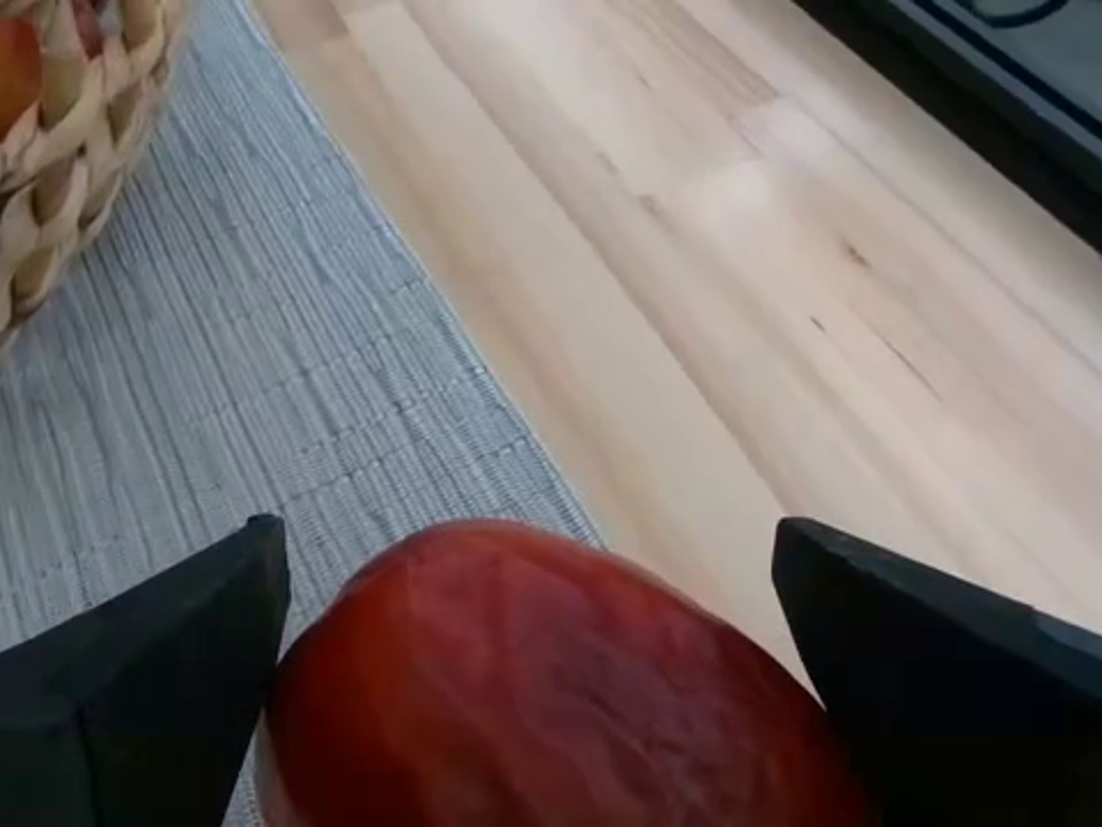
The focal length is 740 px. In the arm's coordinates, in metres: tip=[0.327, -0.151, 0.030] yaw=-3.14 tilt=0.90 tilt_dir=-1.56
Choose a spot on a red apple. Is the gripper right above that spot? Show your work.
Red apple: at (545, 688)
Going straight down, the gripper lands at: (543, 543)
Gap right in the picture ~ -0.002 m
Gap up in the picture ~ -0.024 m
Picture right, in the arm's axes = (cos(yaw), sin(yaw)) = (cos(-3.14), sin(-3.14)) = (-1.000, -0.002)
Picture up, in the arm's axes = (-sin(yaw), cos(yaw)) = (0.002, -1.000)
Move = gap right * picture right + gap up * picture up = -0.002 * (-1.000, -0.002) + (-0.024) * (0.002, -1.000) = (0.002, 0.024) m
Target = tip + move = (0.327, -0.151) + (0.002, 0.024) = (0.329, -0.127) m
Length of the move = sqrt(0.002**2 + 0.024**2) = 0.024 m
Lined up (within 0.02 m)? 0.024 >= 0.02, so no
